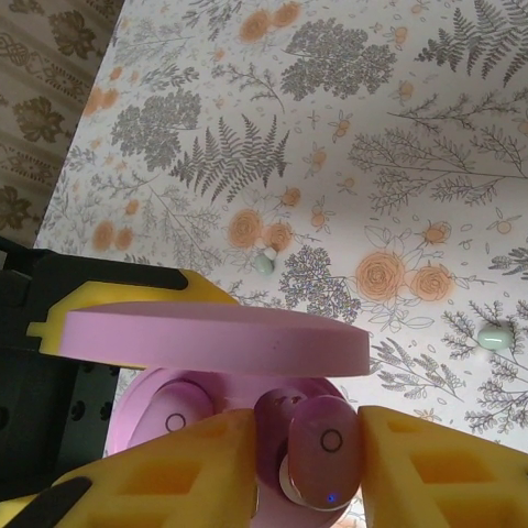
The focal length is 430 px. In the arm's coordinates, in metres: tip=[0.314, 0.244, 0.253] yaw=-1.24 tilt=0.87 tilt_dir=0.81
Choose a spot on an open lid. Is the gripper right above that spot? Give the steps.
Open lid: pixel (216, 336)
Spot straight below the gripper: (306, 427)
Gap right in the picture ~ 0.004 m
Gap up in the picture ~ 0.015 m
Picture right, in the arm's axes = (cos(yaw), sin(yaw)) = (cos(-1.24), sin(-1.24)) = (0.325, -0.946)
Picture up, in the arm's axes = (-sin(yaw), cos(yaw)) = (0.946, 0.325)
Move = gap right * picture right + gap up * picture up = 0.004 * (0.325, -0.946) + 0.015 * (0.946, 0.325) = (0.015, 0.001) m
Goal = tip + move = (0.314, 0.244) + (0.015, 0.001) = (0.329, 0.245) m
Length of the move = sqrt(0.015**2 + 0.001**2) = 0.015 m
Lined up (within 0.02 m)? 0.015 < 0.02, so yes
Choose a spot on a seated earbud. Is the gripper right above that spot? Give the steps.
Seated earbud: pixel (172, 418)
Spot straight below the gripper: (306, 427)
Gap right in the picture ~ -0.022 m
Gap up in the picture ~ 0.002 m
Picture right, in the arm's axes = (cos(yaw), sin(yaw)) = (cos(-1.24), sin(-1.24)) = (0.325, -0.946)
Picture up, in the arm's axes = (-sin(yaw), cos(yaw)) = (0.946, 0.325)
Move = gap right * picture right + gap up * picture up = -0.022 * (0.325, -0.946) + 0.002 * (0.946, 0.325) = (-0.005, 0.021) m
Goal = tip + move = (0.314, 0.244) + (-0.005, 0.021) = (0.309, 0.265) m
Length of the move = sqrt((-0.005)**2 + 0.021**2) = 0.022 m
Lined up (within 0.02 m)? 0.022 >= 0.02, so no
